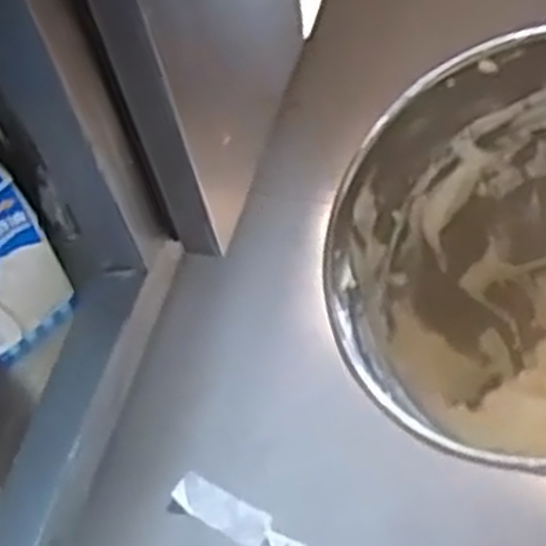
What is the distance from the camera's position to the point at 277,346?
3.526 ft

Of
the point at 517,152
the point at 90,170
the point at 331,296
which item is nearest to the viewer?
the point at 331,296

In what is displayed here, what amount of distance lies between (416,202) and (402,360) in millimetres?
100

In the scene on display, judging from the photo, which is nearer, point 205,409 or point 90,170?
point 90,170

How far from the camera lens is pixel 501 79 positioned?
57.2cm

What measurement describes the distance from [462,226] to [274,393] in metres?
0.421

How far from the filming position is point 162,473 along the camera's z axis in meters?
1.005

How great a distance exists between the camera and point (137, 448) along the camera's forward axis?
3.328 ft

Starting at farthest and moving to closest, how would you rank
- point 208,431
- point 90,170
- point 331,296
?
point 208,431, point 90,170, point 331,296

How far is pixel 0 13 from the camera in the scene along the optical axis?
2.308 feet

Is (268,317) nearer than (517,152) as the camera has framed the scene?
No

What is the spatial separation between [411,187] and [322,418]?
463 millimetres

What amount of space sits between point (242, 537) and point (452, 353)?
1.307ft

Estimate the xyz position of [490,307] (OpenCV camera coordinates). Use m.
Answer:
(0.151, 0.025, 0.699)

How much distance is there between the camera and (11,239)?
789 millimetres

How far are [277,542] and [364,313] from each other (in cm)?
44.3

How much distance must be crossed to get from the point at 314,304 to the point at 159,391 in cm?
20.2

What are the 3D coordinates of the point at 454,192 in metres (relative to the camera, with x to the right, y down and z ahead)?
(0.117, -0.052, 0.655)

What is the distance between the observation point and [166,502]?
3.247ft

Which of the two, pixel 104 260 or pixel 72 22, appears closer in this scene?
pixel 72 22

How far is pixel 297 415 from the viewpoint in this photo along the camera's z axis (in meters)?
1.032

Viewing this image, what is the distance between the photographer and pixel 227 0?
3.013ft

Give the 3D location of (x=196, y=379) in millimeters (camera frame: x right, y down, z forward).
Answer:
(-83, 116, 1055)
